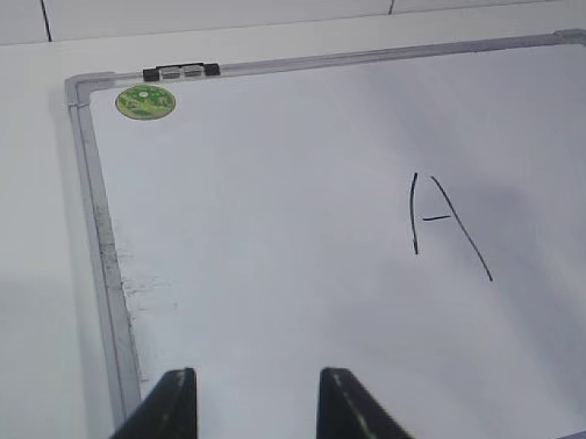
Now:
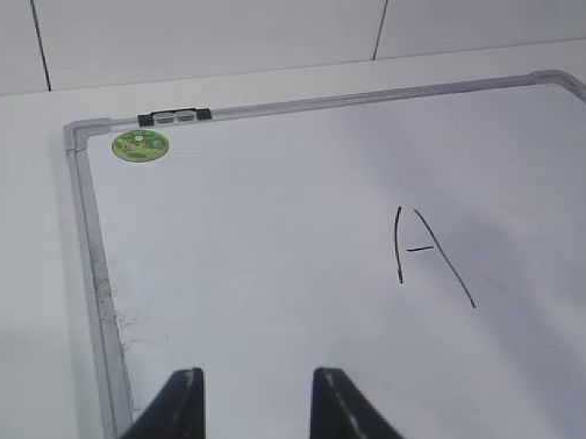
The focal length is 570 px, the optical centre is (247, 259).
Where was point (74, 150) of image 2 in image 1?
[77, 106]
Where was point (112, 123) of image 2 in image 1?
[115, 78]
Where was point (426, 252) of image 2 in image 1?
[442, 222]
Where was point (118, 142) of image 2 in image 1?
[122, 98]
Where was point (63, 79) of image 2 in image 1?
[64, 29]
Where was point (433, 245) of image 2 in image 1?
[450, 214]
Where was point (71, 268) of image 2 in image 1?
[75, 232]
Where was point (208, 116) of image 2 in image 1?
[217, 72]
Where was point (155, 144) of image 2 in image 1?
[161, 101]
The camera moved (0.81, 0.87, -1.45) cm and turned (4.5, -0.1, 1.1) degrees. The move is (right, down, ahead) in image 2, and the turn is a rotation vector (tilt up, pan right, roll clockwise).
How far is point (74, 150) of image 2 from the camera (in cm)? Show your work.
Match in image 1: (77, 106)
Lens distortion: small
Corrected for the turn = (77, 106) rotated by (-4.5, 0.1, -1.1) degrees = (79, 156)
Parallax in y = 156 - 150 = 6 px, too small to triangulate
Estimated depth ≈ 56.0 cm
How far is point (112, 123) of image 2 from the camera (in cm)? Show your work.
Match in image 1: (115, 78)
Lens distortion: small
Corrected for the turn = (115, 78) rotated by (-4.5, 0.1, -1.1) degrees = (116, 129)
Parallax in y = 129 - 123 = 6 px, too small to triangulate
Estimated depth ≈ 59.3 cm
